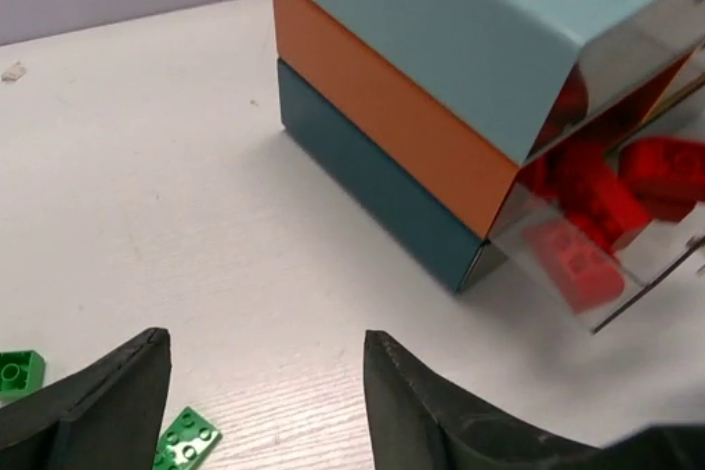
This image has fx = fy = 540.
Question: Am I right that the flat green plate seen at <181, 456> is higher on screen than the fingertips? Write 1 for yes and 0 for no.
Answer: 0.

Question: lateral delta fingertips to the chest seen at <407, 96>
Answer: 0.079 m to the right.

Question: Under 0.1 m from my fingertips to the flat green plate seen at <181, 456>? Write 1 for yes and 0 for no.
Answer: 0

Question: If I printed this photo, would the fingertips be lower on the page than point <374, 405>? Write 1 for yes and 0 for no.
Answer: 0.

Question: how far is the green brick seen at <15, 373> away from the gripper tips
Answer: 0.324 m.

